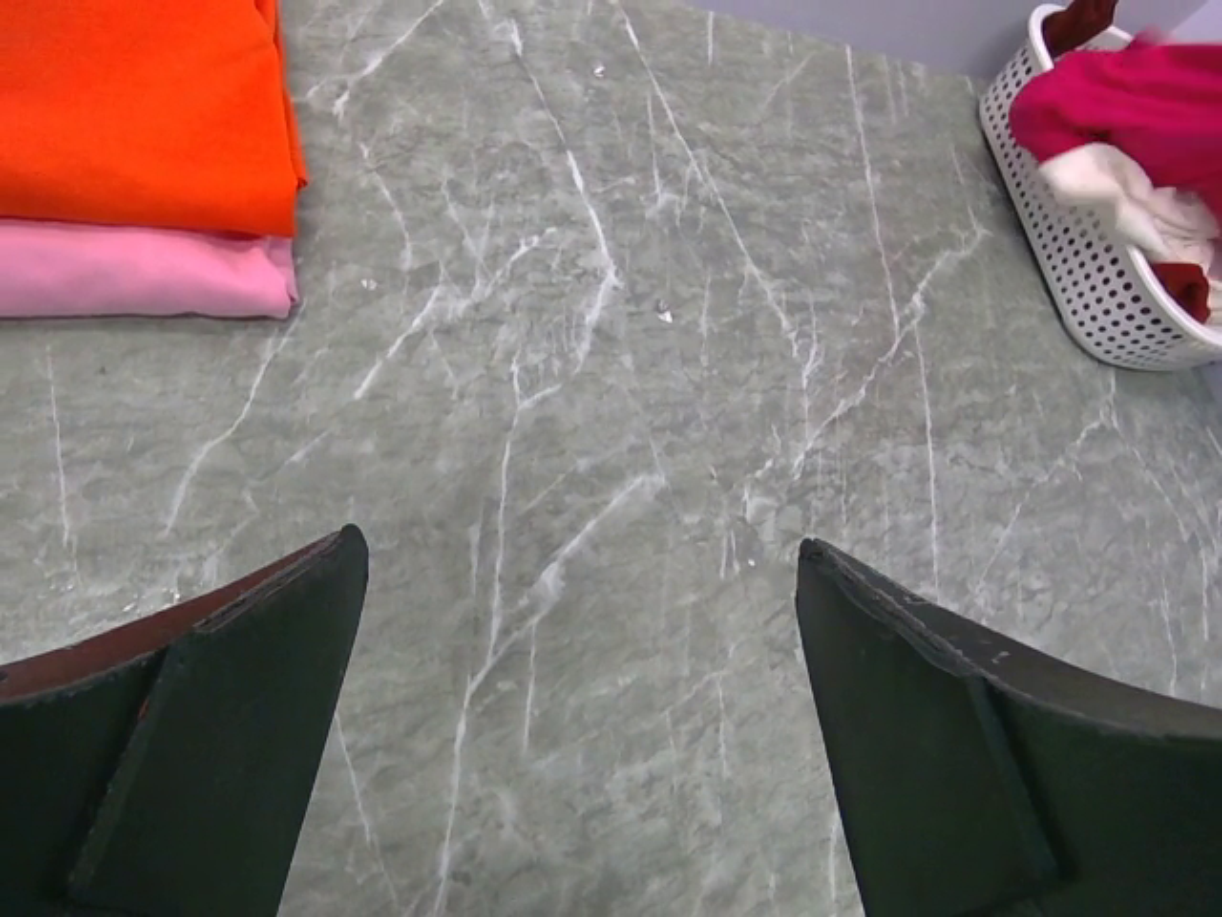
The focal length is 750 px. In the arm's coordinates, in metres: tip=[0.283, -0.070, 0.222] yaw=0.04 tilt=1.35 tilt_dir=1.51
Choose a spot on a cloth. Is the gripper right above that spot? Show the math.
Cloth: at (62, 268)
Where the gripper would land: (403, 693)
Offset right in the image ≈ -0.163 m
Offset up in the image ≈ 0.150 m
Image right, in the arm's axes = (cos(yaw), sin(yaw)) = (cos(0.04), sin(0.04)) = (0.999, 0.040)
Image up, in the arm's axes = (-sin(yaw), cos(yaw)) = (-0.040, 0.999)
Move = offset right × image right + offset up × image up = -0.163 × (0.999, 0.040) + 0.150 × (-0.040, 0.999) = (-0.169, 0.143) m
New position = tip + move = (0.283, -0.070) + (-0.169, 0.143) = (0.114, 0.073) m
Length of the move = √((-0.169)² + 0.143²) = 0.221 m
Lined up (within 0.02 m)? 0.221 ≥ 0.02, so no
